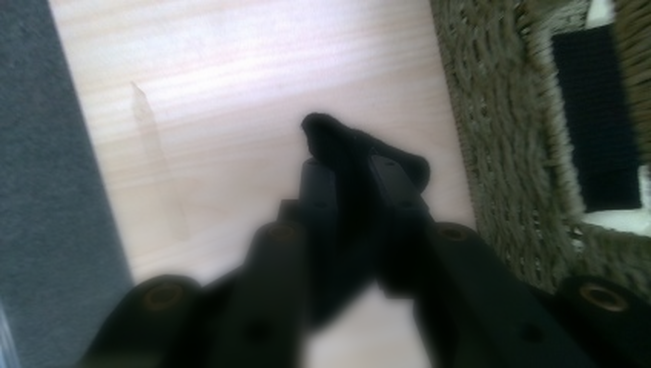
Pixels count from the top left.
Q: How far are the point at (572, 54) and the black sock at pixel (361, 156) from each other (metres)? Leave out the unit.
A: 0.133
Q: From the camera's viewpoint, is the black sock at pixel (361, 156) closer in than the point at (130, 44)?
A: yes
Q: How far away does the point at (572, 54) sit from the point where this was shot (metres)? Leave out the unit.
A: 0.166
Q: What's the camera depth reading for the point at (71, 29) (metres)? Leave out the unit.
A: 0.178
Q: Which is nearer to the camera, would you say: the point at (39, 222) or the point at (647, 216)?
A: point at (647, 216)
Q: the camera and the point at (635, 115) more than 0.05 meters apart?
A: yes
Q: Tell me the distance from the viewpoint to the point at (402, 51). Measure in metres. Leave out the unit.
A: 0.193
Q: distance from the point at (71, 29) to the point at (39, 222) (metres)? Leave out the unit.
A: 0.833
